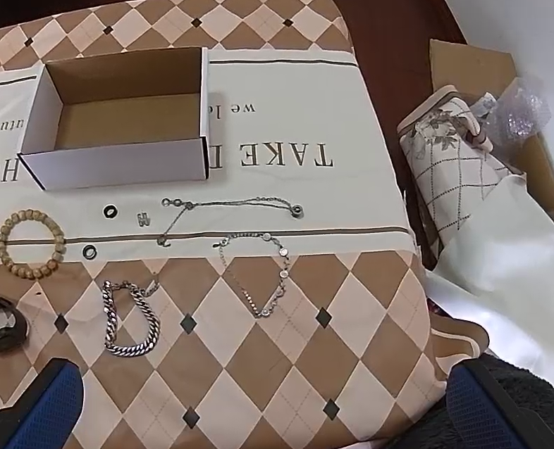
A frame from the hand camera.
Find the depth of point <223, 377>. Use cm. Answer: 35.6 centimetres.
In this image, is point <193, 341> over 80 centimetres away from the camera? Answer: No.
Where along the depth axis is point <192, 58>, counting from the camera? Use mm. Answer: 429 millimetres.
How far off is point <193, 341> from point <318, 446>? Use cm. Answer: 14.5 centimetres.
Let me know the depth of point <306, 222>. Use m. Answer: 0.422 metres.
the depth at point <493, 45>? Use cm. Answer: 97.4 centimetres.
